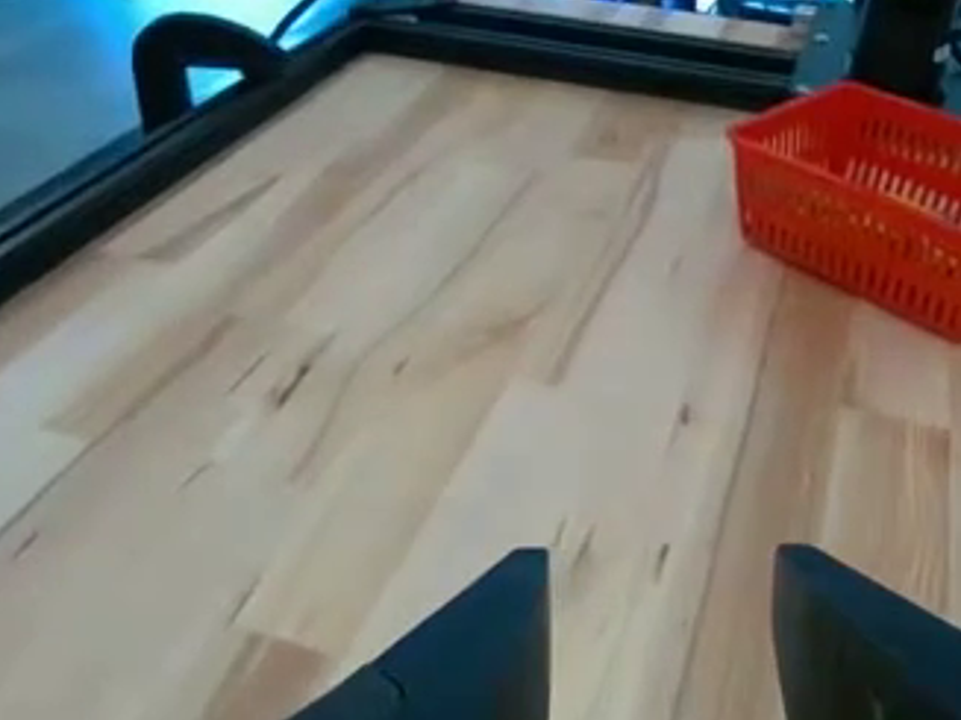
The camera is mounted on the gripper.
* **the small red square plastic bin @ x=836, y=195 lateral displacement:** Right: 101 mm
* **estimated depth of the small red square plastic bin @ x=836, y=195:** 427 mm
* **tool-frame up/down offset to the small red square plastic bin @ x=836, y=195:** Up: 7 mm
